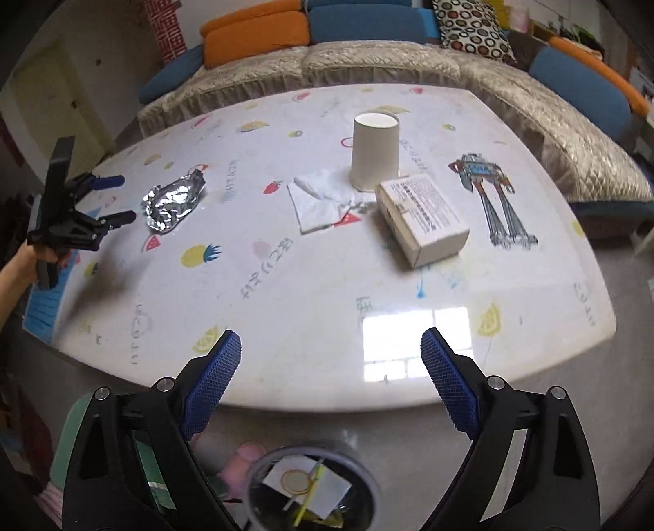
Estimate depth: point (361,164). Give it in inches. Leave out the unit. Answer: 11.2
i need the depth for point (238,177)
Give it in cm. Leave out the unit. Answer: 36.2
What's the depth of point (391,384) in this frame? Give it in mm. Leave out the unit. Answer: 197
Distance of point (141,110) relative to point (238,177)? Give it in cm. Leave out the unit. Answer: 138.3
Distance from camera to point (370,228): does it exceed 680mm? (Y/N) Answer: N
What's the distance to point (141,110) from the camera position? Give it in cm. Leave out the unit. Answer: 94.6
